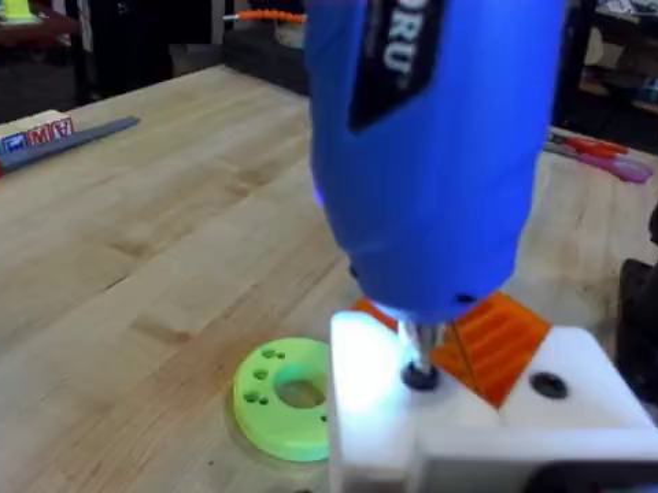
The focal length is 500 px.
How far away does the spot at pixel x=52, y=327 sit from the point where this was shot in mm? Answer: 361 millimetres
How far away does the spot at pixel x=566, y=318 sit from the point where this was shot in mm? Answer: 461 millimetres
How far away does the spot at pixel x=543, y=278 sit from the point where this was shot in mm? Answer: 506 millimetres
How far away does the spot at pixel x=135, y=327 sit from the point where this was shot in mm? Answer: 373 millimetres
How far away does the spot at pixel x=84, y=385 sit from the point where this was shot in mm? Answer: 326 millimetres
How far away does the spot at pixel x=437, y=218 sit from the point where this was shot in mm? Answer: 74 millimetres
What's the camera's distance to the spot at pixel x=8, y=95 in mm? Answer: 2718 millimetres
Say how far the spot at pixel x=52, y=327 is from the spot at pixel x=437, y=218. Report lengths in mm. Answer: 367 millimetres
